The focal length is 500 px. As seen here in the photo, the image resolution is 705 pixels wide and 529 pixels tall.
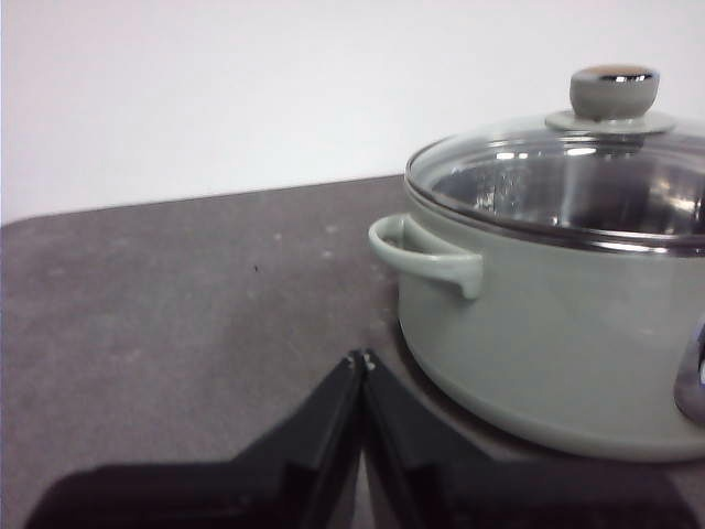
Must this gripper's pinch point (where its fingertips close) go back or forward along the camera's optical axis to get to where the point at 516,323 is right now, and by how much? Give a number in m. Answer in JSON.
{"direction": "forward", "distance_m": 0.112}

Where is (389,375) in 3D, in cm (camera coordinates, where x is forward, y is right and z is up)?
(11.3, 0.6, -2.5)

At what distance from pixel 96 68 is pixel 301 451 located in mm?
735

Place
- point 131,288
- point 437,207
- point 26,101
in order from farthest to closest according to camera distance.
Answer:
point 26,101, point 131,288, point 437,207

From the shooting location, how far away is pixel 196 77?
0.699m

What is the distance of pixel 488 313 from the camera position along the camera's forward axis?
0.253m

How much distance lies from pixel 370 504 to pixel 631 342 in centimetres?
15.0

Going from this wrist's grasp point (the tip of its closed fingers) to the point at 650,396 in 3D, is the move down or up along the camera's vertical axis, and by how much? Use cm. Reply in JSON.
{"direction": "down", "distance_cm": 3.3}

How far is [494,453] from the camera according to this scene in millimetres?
289

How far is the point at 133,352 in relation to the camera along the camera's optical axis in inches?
15.64

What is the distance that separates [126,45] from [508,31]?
542mm

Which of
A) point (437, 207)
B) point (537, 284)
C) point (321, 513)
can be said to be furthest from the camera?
point (437, 207)

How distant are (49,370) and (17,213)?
1.466 ft

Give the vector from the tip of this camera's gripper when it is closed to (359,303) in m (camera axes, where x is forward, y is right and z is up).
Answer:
(0.314, -0.001, -0.008)

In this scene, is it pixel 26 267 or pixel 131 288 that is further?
pixel 26 267

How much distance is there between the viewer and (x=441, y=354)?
0.295m

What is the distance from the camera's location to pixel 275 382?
1.166 ft

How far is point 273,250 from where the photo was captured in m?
0.566

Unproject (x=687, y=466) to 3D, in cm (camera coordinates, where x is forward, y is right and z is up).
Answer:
(27.0, 17.7, -10.9)

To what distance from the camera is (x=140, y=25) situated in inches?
25.80

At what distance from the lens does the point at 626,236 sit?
0.210m

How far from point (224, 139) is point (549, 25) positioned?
0.519m

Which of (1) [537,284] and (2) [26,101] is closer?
(1) [537,284]

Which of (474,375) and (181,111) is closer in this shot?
(474,375)

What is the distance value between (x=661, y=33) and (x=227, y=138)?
0.702 meters

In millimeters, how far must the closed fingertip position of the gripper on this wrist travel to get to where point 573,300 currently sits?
132

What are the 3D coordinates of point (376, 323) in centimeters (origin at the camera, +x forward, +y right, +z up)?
(41.7, 1.3, -4.9)
